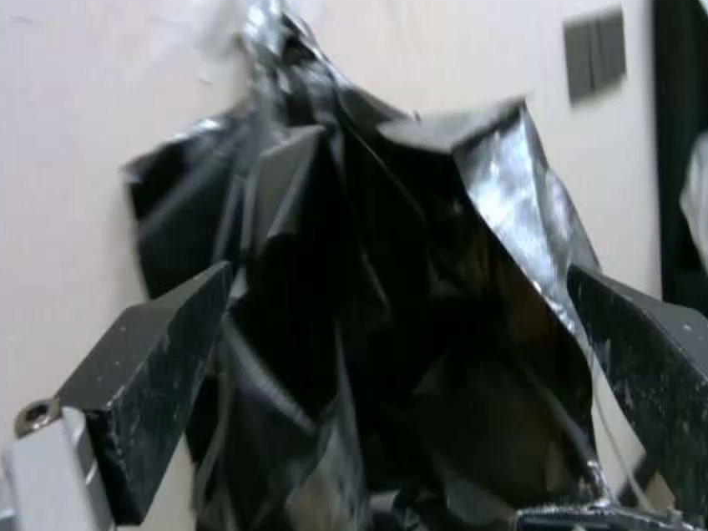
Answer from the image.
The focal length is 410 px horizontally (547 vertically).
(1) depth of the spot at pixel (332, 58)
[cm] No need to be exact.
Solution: 37
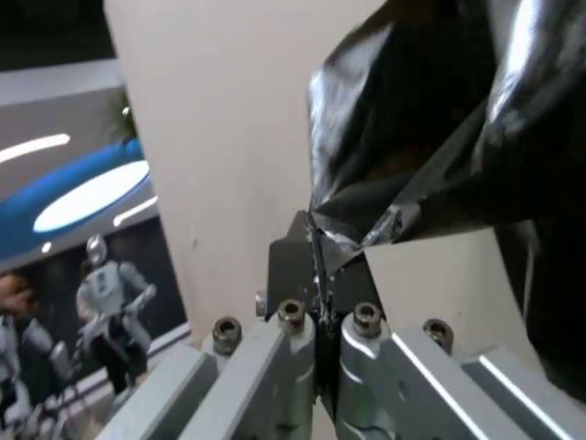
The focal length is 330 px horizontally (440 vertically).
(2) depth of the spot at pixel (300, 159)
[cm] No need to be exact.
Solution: 68
